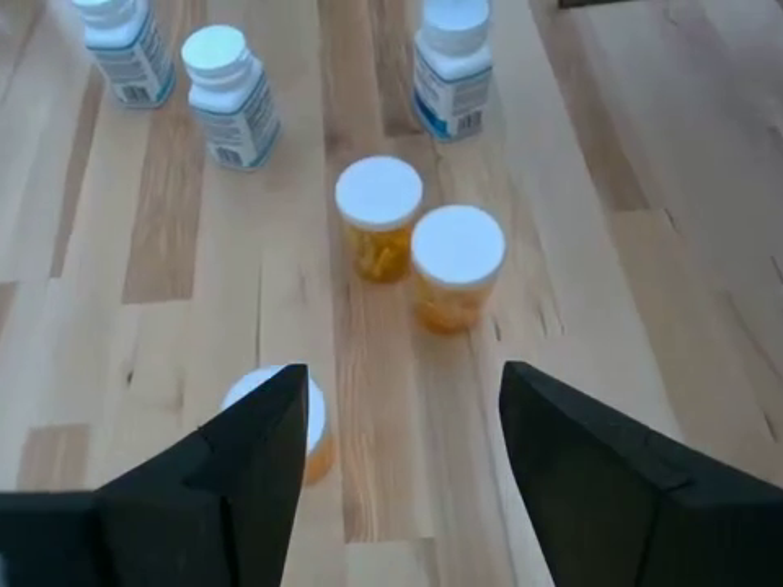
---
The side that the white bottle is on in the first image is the left.
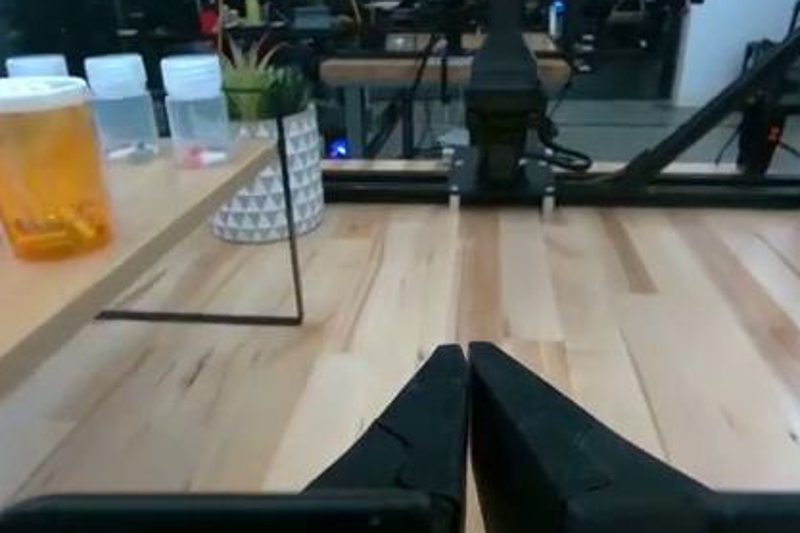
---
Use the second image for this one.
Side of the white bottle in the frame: left.
